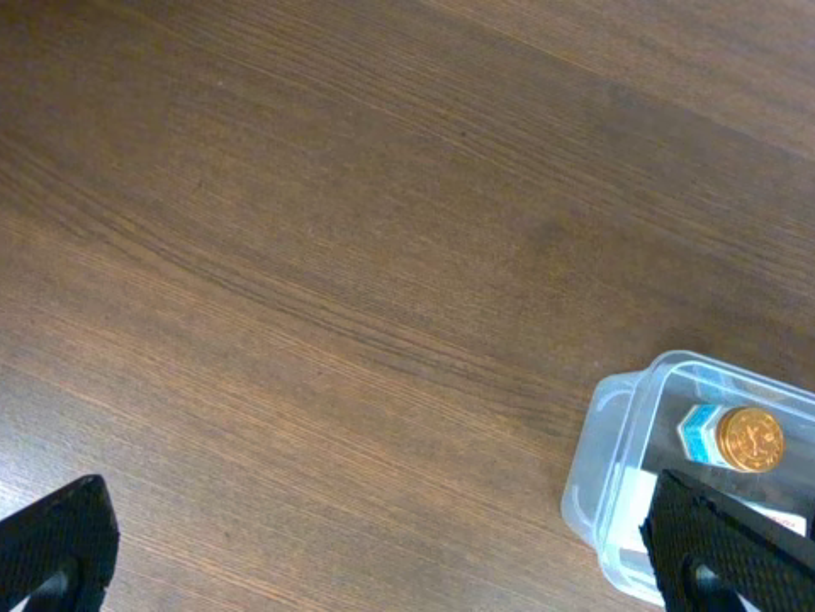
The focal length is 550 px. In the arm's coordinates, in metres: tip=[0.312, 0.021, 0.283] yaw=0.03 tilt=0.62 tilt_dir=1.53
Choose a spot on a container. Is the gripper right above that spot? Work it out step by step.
Container: at (620, 468)
Spot straight below the gripper: (366, 422)
Error right in the picture ≈ 0.135 m
Error up in the picture ≈ -0.019 m
Picture right, in the arm's axes = (cos(yaw), sin(yaw)) = (cos(0.03), sin(0.03)) = (1.000, 0.030)
Picture up, in the arm's axes = (-sin(yaw), cos(yaw)) = (-0.030, 1.000)
Move = error right * picture right + error up * picture up = 0.135 * (1.000, 0.030) + (-0.019) * (-0.030, 1.000) = (0.136, -0.015) m
Goal = tip + move = (0.312, 0.021) + (0.136, -0.015) = (0.448, 0.006) m
Distance to move = sqrt(0.136^2 + (-0.015)^2) = 0.137 m
Lined up (within 0.02 m)? 0.137 >= 0.02, so no
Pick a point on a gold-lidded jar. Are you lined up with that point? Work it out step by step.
Gold-lidded jar: at (749, 427)
Spot straight below the gripper: (366, 422)
Error right in the picture ≈ 0.237 m
Error up in the picture ≈ 0.000 m
Picture right, in the arm's axes = (cos(yaw), sin(yaw)) = (cos(0.03), sin(0.03)) = (1.000, 0.030)
Picture up, in the arm's axes = (-sin(yaw), cos(yaw)) = (-0.030, 1.000)
Move = error right * picture right + error up * picture up = 0.237 * (1.000, 0.030) + 0.000 * (-0.030, 1.000) = (0.237, 0.007) m
Goal = tip + move = (0.312, 0.021) + (0.237, 0.007) = (0.549, 0.028) m
Distance to move = sqrt(0.237^2 + 0.007^2) = 0.237 m
Lined up (within 0.02 m)? 0.237 >= 0.02, so no
